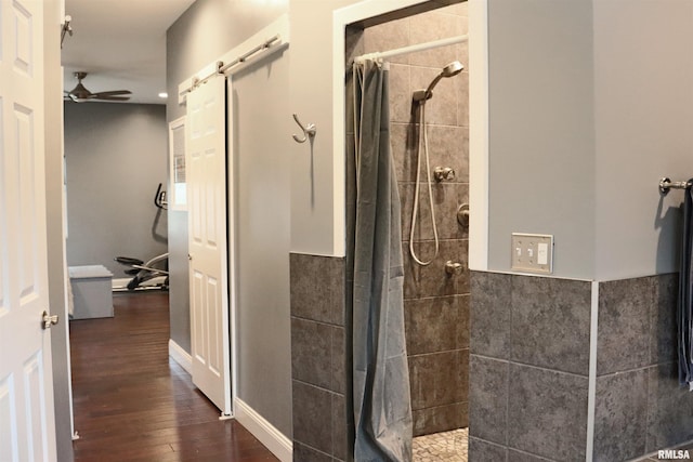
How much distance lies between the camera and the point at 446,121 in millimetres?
3207

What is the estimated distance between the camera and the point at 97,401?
4152mm

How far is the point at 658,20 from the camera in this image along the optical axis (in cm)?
176

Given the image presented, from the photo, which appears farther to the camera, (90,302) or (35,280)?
(90,302)

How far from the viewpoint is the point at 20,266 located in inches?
77.5

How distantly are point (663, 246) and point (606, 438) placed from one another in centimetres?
58

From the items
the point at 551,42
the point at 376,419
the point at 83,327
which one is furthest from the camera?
the point at 83,327

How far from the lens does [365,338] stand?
8.25ft

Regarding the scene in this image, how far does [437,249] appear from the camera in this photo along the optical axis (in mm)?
3193

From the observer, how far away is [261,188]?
3404 millimetres

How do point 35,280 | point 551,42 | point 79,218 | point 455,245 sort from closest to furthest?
point 551,42 → point 35,280 → point 455,245 → point 79,218

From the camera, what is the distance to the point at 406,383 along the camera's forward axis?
2586 millimetres

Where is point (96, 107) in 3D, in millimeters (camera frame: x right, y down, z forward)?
(-3730, -1845, 9164)

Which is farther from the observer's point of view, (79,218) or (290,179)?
(79,218)

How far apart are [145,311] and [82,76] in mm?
2864

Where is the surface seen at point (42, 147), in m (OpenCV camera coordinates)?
(-1.11, -0.30, 2.24)

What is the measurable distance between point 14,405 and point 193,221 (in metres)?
2.56

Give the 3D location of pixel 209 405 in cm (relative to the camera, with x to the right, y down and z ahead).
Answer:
(-92, 117, 412)

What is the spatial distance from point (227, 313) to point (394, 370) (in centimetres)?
161

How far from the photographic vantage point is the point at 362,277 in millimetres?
2504

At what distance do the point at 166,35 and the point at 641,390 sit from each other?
480 cm

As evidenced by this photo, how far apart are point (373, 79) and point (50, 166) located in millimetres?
1549

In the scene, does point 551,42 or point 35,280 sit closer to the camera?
point 551,42
